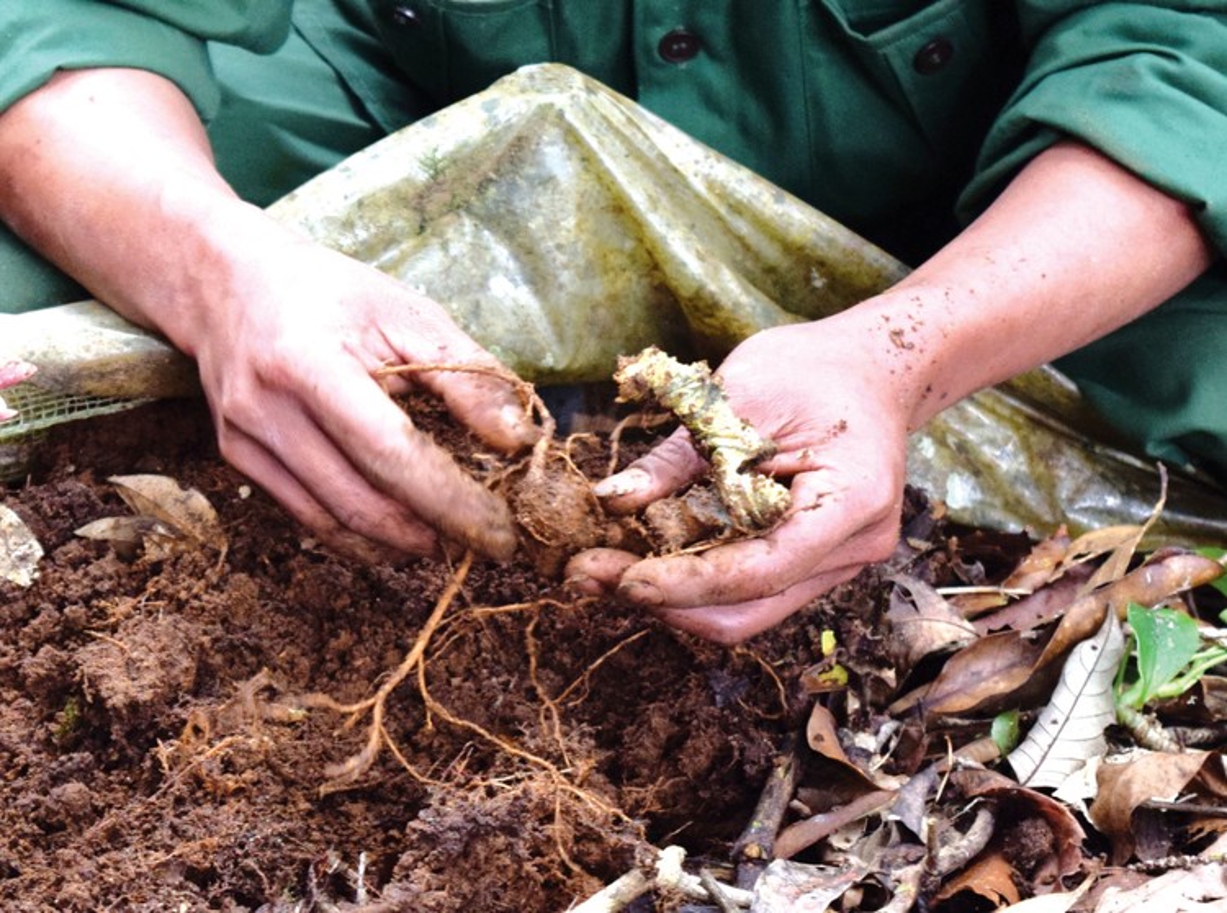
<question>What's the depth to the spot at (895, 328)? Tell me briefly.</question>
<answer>Looks like 758 mm.</answer>
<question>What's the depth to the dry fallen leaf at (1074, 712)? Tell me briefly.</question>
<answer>Looks like 779 mm.</answer>
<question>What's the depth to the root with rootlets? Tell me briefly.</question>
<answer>Looks like 685 mm.</answer>
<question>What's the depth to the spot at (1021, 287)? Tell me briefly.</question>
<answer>Looks like 794 mm.</answer>
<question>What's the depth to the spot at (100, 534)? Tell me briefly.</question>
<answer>Looks like 758 mm.</answer>
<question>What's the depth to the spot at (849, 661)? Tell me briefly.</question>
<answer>Looks like 777 mm.</answer>
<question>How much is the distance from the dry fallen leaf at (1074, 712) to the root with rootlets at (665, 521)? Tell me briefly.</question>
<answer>Around 218 mm.</answer>
